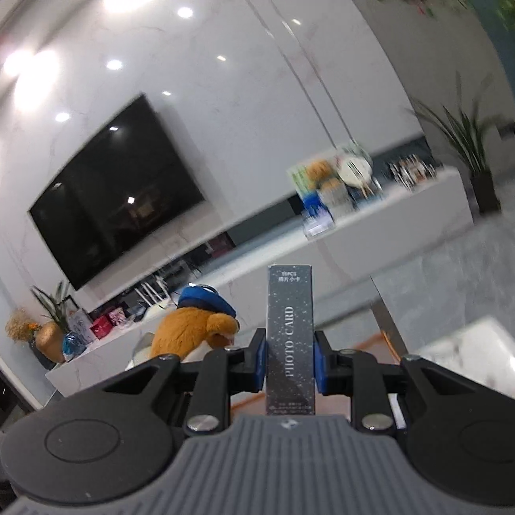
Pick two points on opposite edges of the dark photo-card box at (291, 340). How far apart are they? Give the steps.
Real size ≈ 2.0 cm
Edges: (266, 340), (313, 340)
Apparent size = 313 - 266 = 47 px
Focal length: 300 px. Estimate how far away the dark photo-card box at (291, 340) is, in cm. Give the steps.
Depth = focal length · real size / apparent size = 300 · 2.0 / 47 = 12.8 cm
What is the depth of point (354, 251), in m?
1.400
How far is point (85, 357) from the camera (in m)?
1.747
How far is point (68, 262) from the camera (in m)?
1.602
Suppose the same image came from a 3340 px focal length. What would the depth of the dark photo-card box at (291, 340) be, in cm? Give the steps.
Depth = focal length · real size / apparent size = 3340 · 2.0 / 47 = 142.1 cm
